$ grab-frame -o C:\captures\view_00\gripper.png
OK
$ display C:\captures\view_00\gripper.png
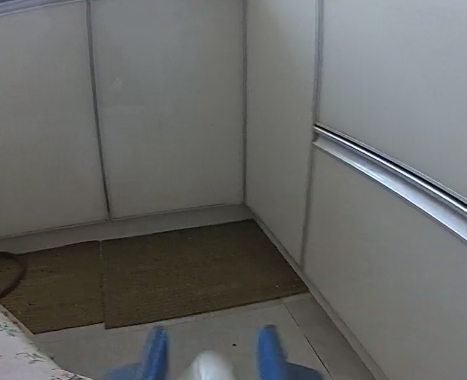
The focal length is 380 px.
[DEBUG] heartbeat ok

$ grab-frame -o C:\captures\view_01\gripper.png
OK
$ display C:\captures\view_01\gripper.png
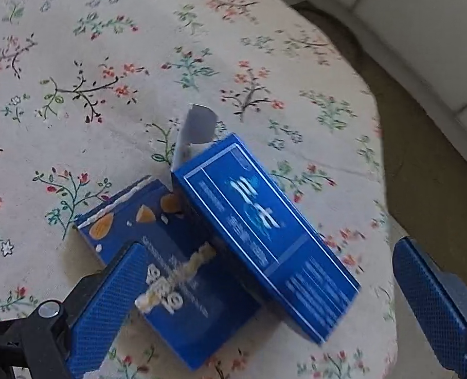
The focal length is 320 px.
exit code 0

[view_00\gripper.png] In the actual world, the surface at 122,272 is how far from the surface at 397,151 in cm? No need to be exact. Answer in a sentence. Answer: That's roughly 74 centimetres.
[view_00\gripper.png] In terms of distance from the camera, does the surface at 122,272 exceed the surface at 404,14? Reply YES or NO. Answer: YES.
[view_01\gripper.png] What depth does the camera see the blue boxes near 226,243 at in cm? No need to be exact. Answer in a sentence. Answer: Its depth is about 15 centimetres.
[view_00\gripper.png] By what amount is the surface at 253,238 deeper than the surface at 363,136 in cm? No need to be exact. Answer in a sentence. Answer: It's 55 centimetres farther away.
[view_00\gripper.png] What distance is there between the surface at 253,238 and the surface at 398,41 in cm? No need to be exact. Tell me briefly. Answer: Around 76 centimetres.
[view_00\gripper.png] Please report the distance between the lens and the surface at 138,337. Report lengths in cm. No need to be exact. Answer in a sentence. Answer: It's 73 centimetres away.
